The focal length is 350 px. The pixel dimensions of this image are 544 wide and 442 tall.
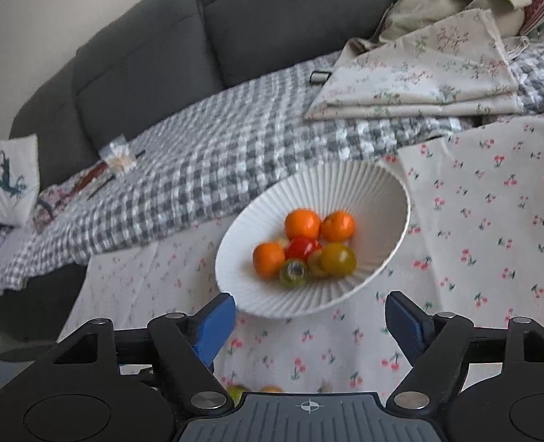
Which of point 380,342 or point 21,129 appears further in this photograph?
point 21,129

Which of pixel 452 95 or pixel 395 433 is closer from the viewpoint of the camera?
pixel 395 433

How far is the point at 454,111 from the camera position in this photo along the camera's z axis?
38.2 cm

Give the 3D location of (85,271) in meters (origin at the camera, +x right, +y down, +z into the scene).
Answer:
(-0.401, 0.107, 0.663)

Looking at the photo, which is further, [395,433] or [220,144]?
[220,144]

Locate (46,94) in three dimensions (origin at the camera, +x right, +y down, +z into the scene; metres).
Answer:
(-0.958, -0.515, 1.157)

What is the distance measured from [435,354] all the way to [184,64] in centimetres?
104.8

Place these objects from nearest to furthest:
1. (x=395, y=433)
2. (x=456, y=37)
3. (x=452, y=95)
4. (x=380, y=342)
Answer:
(x=395, y=433) < (x=380, y=342) < (x=452, y=95) < (x=456, y=37)

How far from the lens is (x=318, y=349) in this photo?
28.5cm

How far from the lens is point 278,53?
84.0cm

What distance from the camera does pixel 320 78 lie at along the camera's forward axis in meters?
0.63

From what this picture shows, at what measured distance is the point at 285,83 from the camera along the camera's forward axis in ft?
2.46

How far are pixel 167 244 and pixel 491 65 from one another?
562 mm

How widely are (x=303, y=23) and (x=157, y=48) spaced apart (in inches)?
18.59

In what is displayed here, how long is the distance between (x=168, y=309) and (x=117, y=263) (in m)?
0.22

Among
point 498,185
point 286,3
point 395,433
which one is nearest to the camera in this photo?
point 395,433

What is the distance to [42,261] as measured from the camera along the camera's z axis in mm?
738

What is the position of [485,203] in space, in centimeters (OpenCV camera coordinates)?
(21.0, -1.7, 29.7)

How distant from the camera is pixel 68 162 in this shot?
1176 mm

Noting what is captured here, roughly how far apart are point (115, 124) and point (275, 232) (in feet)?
3.04

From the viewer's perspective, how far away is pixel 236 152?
0.53m

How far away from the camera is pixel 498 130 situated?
1.094ft

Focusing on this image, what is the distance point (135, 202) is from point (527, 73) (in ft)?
2.17
